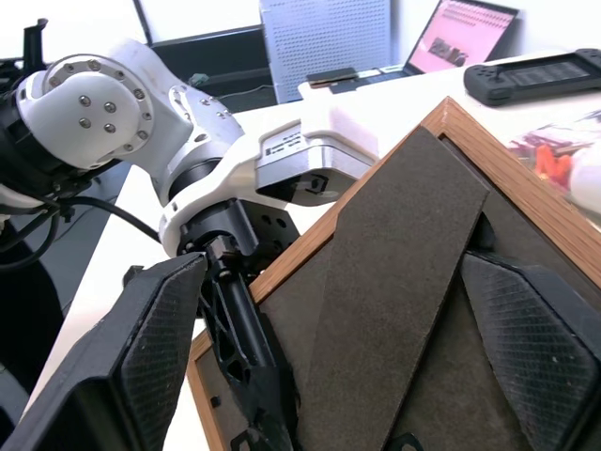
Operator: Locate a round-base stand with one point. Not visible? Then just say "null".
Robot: null
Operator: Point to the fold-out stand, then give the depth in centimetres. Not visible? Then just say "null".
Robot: (x=394, y=283), 11 centimeters
